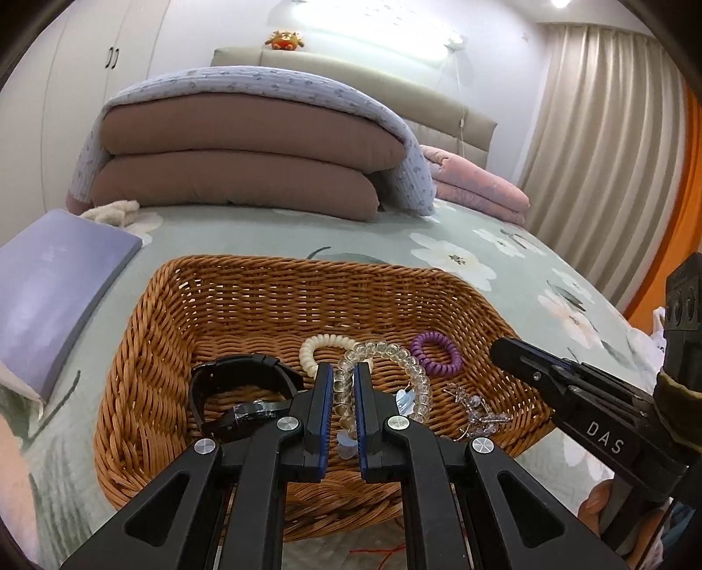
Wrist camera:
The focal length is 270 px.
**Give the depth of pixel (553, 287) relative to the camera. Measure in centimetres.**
56.6 centimetres

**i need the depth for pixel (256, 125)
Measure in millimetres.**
384 millimetres

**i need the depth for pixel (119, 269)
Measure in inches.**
9.1 inches

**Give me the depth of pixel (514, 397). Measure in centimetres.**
17.8 centimetres

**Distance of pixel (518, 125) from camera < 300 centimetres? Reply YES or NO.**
YES

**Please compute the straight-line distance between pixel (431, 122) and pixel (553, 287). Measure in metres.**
1.333 metres

